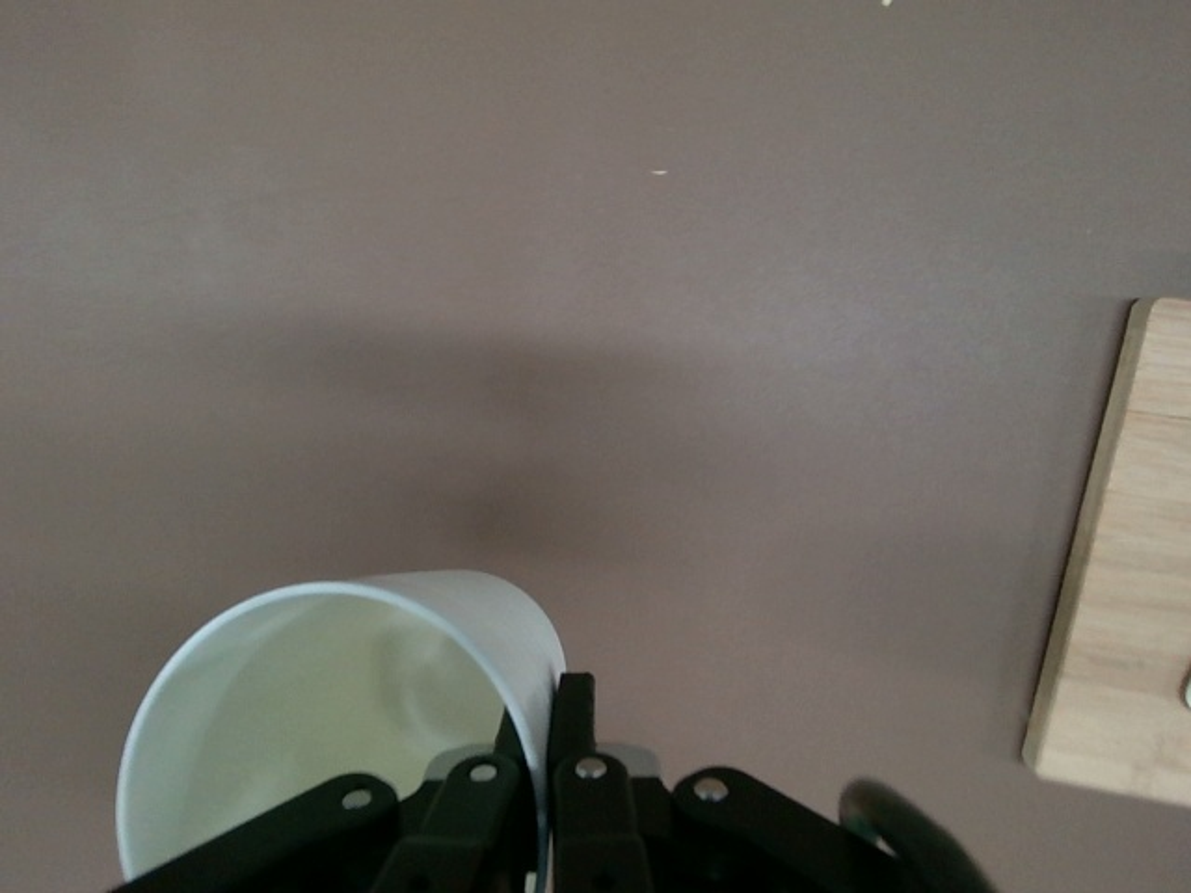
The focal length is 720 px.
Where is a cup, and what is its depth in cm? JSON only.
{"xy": [311, 683], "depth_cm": 17.2}
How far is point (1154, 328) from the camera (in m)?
0.320
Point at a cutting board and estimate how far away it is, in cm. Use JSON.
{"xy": [1110, 724], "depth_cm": 34.7}
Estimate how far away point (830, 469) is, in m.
0.354
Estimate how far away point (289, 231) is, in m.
0.368
